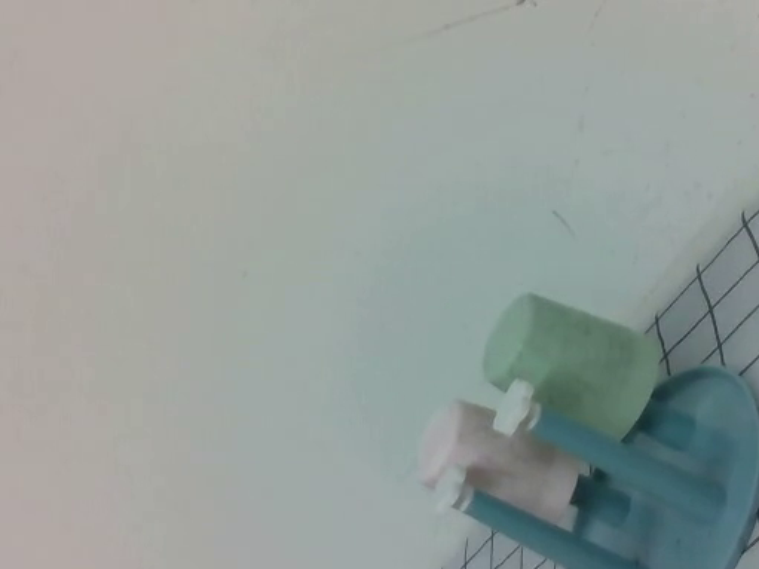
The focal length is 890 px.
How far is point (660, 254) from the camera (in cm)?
52.4
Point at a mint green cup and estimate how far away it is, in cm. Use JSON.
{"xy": [591, 370], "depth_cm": 41.3}
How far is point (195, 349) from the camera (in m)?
0.571
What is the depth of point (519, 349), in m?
0.410
